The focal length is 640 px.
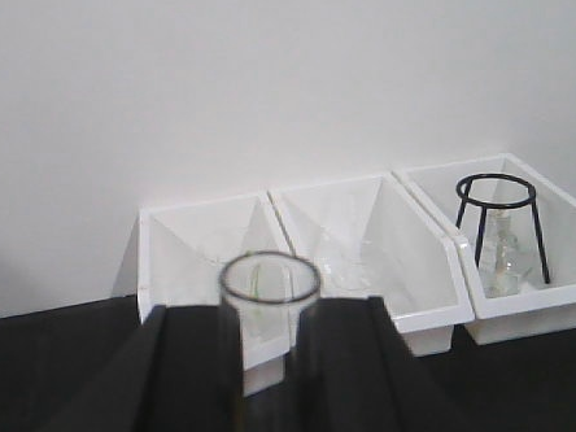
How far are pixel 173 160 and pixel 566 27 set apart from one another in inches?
19.34

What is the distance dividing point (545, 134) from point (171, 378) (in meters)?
0.823

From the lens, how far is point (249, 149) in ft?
2.469

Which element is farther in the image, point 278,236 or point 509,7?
point 509,7

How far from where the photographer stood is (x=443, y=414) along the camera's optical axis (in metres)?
0.086

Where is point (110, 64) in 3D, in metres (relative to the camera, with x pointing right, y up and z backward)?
(-0.189, 0.162, -0.673)

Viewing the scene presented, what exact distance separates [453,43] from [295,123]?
0.677ft

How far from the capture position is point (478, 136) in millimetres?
812

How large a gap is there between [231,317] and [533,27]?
0.757 m

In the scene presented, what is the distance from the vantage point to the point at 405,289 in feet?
2.411

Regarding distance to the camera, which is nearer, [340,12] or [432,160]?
[340,12]

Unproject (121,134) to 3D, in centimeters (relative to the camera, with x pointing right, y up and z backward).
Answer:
(-18.7, 9.2, -71.0)

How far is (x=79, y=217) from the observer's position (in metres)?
0.743

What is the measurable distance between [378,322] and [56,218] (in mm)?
692

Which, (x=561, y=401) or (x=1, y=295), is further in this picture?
(x=1, y=295)

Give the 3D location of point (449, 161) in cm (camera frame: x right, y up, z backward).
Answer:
(20.5, 7.0, -82.0)

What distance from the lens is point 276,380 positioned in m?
0.102

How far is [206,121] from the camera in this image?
72.5 cm

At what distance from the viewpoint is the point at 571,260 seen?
70.5cm

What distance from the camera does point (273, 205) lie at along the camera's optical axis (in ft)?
2.457

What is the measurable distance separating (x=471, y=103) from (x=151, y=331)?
744 millimetres

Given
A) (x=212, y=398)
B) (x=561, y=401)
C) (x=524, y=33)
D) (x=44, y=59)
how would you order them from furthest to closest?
(x=524, y=33) → (x=44, y=59) → (x=561, y=401) → (x=212, y=398)

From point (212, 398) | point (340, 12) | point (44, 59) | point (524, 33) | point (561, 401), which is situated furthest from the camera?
point (524, 33)
